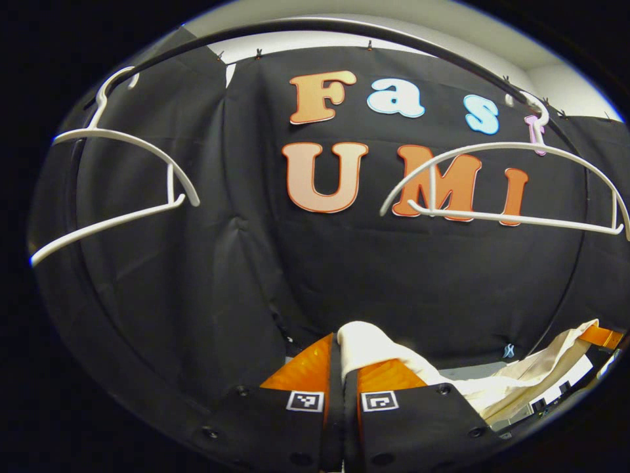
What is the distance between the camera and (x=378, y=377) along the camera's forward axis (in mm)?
78

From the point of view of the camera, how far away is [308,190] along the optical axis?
0.790 m

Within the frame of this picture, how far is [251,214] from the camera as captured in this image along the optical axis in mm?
878

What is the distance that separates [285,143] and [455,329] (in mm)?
1243

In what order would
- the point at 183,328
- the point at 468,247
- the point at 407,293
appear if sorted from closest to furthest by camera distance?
the point at 183,328 < the point at 468,247 < the point at 407,293

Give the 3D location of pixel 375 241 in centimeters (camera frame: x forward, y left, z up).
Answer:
(80.1, -23.6, -2.2)

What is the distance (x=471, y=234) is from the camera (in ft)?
2.163

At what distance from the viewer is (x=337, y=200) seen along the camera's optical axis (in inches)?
30.43

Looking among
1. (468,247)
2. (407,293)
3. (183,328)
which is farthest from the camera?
(407,293)

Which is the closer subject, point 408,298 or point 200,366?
point 200,366

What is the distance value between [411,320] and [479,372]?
31.97 inches

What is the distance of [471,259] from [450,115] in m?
0.684

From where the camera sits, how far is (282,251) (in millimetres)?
962

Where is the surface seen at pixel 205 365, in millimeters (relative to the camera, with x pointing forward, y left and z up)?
(592, 454, -562)

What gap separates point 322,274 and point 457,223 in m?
0.622

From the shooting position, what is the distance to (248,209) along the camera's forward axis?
86.6cm

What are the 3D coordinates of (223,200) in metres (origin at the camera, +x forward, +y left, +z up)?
(0.788, 0.376, 0.163)

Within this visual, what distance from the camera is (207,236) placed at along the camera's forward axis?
2.361ft

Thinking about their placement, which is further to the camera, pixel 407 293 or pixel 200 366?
pixel 407 293

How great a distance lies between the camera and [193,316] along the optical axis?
61.6cm

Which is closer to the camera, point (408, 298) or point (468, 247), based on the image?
point (468, 247)

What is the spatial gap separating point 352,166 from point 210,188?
544mm

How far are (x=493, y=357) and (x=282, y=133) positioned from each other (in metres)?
1.875
